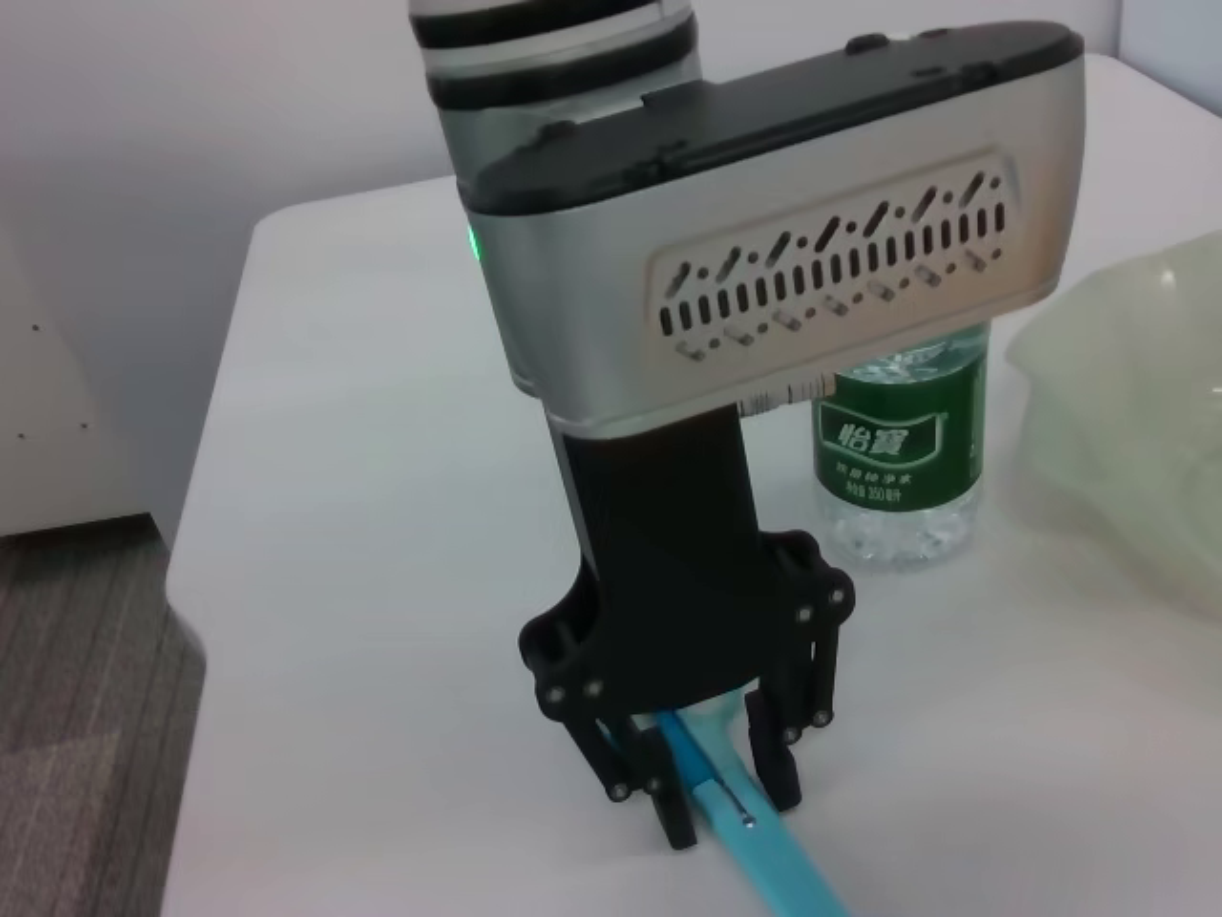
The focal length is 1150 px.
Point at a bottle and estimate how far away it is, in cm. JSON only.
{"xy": [902, 425], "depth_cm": 37.9}
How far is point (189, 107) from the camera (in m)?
0.760
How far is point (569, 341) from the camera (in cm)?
21.8
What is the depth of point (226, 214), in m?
0.803
